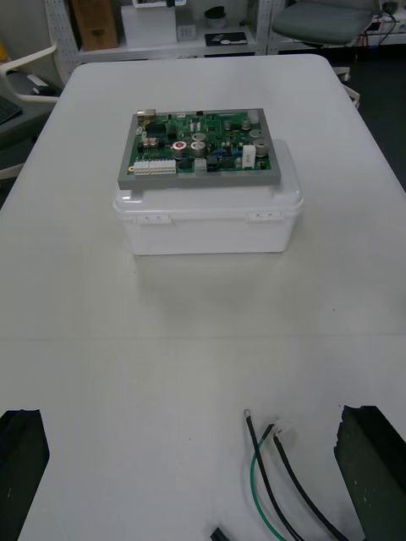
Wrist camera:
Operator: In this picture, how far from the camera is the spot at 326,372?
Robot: 393 mm
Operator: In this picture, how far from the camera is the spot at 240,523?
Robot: 305 mm
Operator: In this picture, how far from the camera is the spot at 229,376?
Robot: 393 mm
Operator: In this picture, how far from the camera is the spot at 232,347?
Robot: 416 mm
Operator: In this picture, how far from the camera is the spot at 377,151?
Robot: 679 mm
